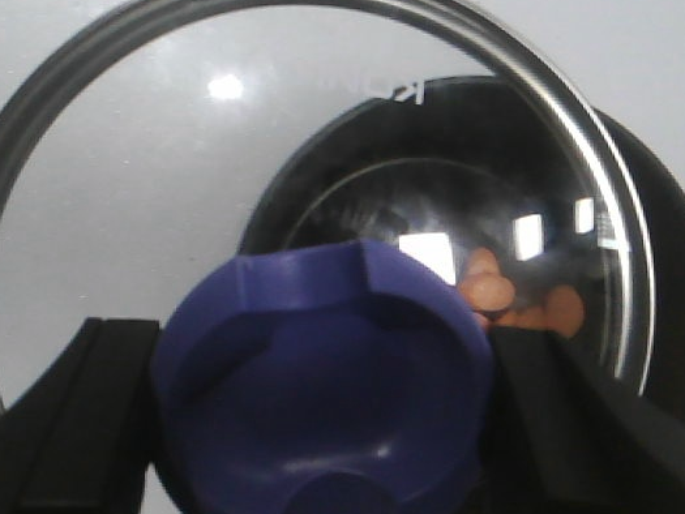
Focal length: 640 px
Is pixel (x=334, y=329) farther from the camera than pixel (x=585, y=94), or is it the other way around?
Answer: Pixel (x=585, y=94) sits farther back.
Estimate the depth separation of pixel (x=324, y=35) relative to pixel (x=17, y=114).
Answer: 0.171 m behind.
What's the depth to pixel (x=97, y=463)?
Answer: I'd estimate 0.078 m.
